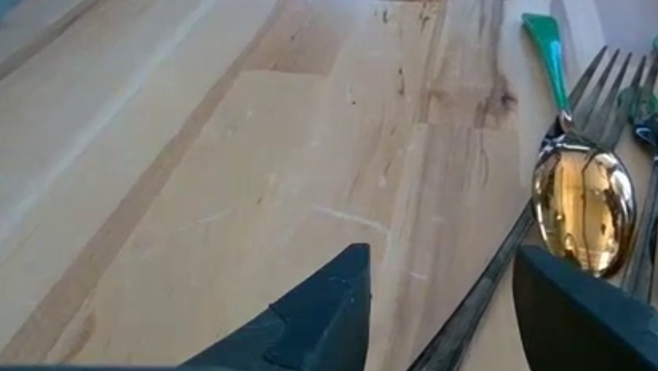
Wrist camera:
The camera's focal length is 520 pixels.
Quick one: the spot at pixel 459,95 nearer the lens than the spot at pixel 452,250? (yes/no)
No
Who's farther from the camera here, the spot at pixel 594,99 or the spot at pixel 350,7?
The spot at pixel 350,7 is the more distant one.
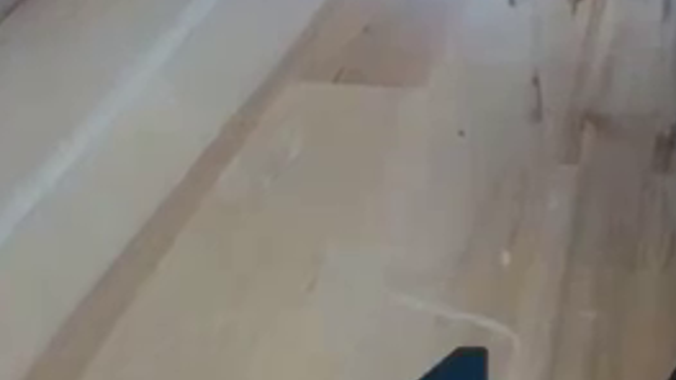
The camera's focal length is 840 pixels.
Quick one: the spot at pixel 461,198 nearer the lens than the spot at pixel 407,24? (yes/no)
Yes
Who's farther from the camera here, the spot at pixel 386,276 or the spot at pixel 317,181?
The spot at pixel 317,181 is the more distant one.
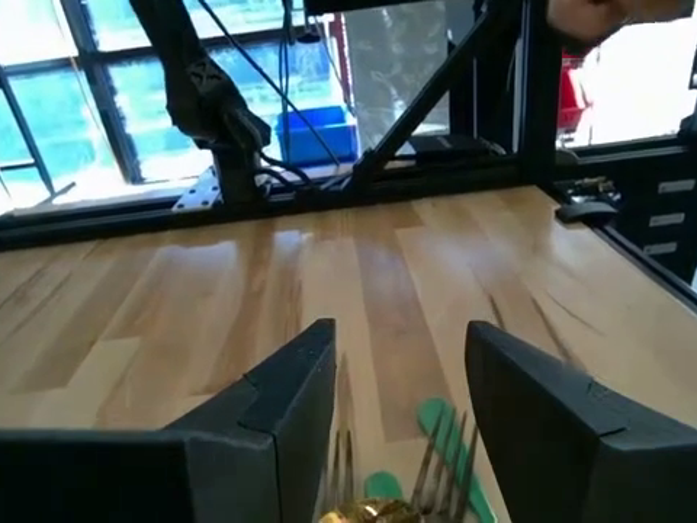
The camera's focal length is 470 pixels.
Quick one: the spot at pixel 124,156 nearer the lens than the spot at pixel 694,259? (yes/no)
No
Who's farther from the camera here, the spot at pixel 479,481 or the spot at pixel 299,237?
The spot at pixel 299,237 is the more distant one.
